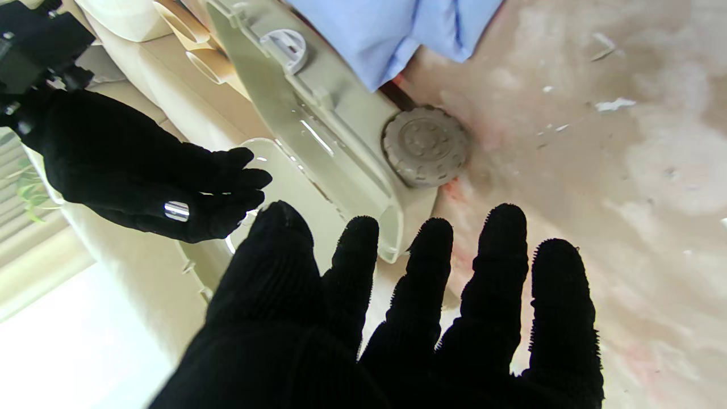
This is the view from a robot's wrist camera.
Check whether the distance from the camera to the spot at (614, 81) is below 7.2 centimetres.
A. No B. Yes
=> A
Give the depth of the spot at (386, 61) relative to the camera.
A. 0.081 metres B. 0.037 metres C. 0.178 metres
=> C
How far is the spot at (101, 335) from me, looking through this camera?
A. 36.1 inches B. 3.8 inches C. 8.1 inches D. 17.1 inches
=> D
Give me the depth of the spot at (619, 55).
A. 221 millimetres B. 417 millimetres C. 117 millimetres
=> C
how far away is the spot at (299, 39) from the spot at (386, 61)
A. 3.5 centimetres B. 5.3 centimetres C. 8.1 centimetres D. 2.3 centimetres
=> C
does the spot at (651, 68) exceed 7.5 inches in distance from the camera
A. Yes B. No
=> B
